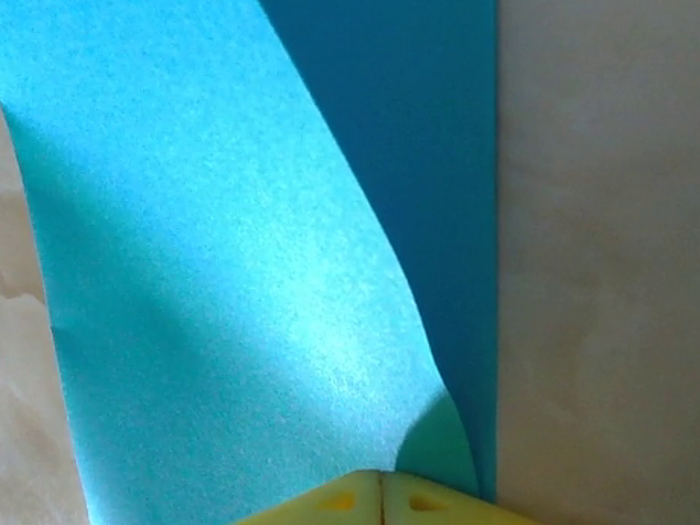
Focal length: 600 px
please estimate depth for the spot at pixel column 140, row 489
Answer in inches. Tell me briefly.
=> It's roughly 5.1 inches from the lens.
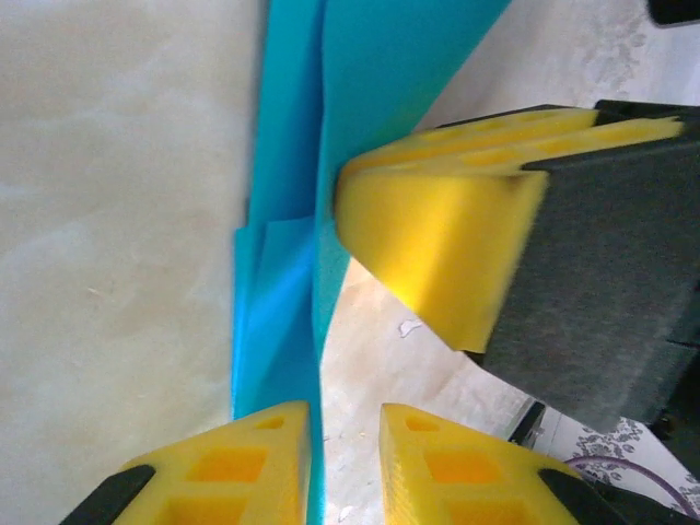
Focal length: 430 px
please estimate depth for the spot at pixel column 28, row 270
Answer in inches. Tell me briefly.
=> It's roughly 2.4 inches from the lens.
